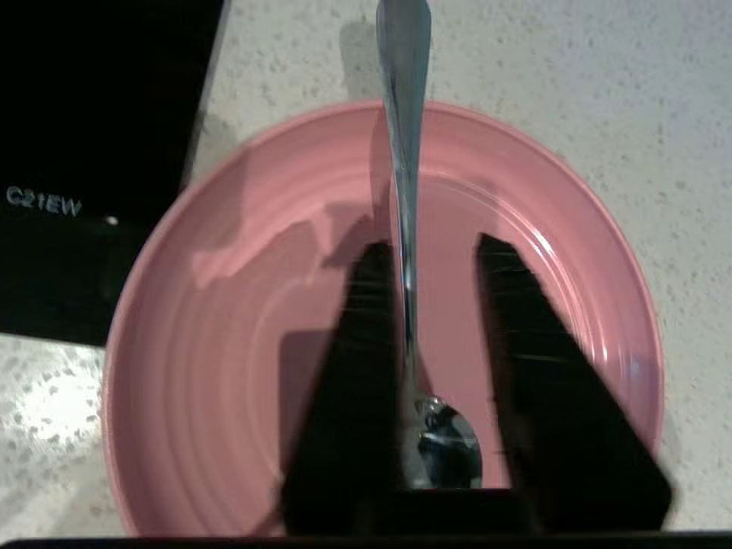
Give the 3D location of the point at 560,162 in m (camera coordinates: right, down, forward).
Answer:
(0.078, -0.045, 0.197)

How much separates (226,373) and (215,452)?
2.8 centimetres

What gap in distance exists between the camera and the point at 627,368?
0.693ft

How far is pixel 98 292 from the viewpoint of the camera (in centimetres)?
17.1

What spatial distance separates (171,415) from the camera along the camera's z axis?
169mm

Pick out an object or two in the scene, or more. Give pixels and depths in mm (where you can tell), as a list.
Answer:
- black cooktop [36,153]: 170 mm
- silver spoon [402,153]
- flat pink plate [243,319]: 180 mm

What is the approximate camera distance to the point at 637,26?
0.25 meters

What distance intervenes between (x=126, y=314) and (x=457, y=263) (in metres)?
0.12

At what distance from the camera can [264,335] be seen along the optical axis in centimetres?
18.3

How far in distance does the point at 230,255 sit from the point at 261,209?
0.065 ft

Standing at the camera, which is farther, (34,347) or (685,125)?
(685,125)

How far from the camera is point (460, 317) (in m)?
0.20

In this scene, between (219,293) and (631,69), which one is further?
(631,69)

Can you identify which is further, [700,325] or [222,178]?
[700,325]

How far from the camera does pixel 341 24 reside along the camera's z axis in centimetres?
20.8

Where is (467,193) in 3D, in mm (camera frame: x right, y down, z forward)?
(42, -34, 205)

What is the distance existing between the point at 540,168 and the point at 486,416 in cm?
10.5

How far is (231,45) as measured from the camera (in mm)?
196
